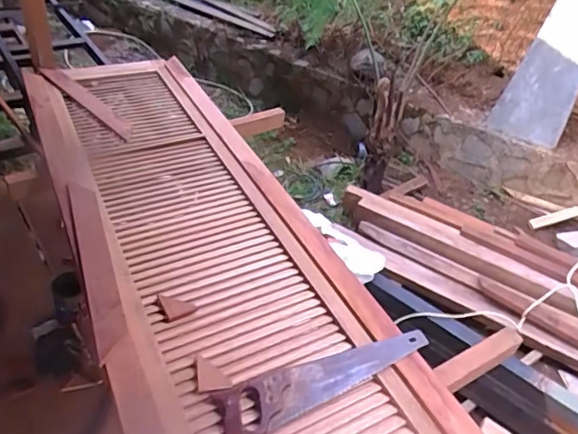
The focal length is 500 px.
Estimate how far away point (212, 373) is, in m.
1.004
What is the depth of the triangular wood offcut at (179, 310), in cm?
112.9
